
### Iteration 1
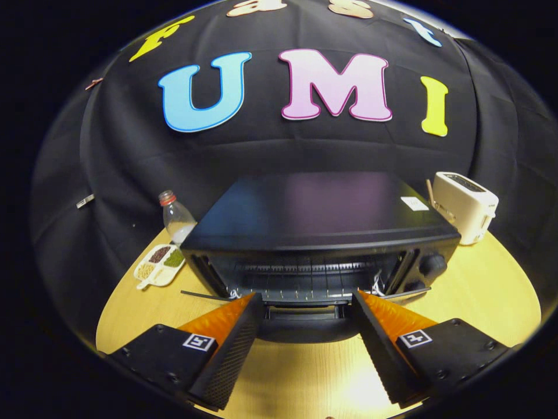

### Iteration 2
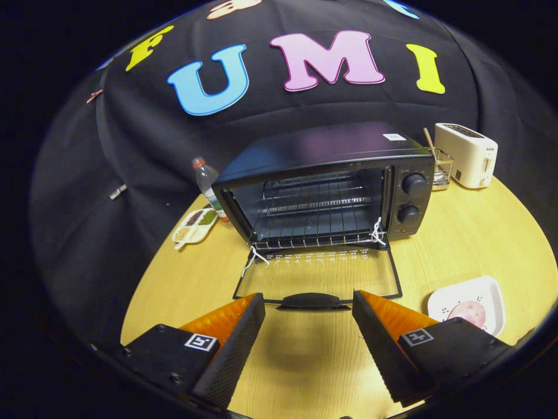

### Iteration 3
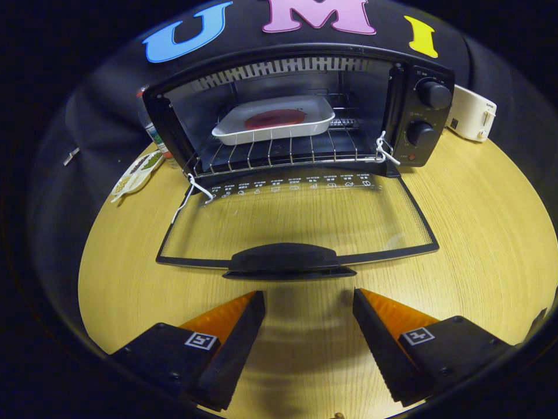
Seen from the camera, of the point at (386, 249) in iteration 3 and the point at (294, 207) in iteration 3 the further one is the point at (294, 207) in iteration 3.
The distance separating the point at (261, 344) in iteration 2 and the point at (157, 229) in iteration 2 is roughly 73.3 cm.
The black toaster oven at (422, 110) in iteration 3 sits 12.8 cm from the camera.
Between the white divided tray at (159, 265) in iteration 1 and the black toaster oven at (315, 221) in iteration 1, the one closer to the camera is the black toaster oven.
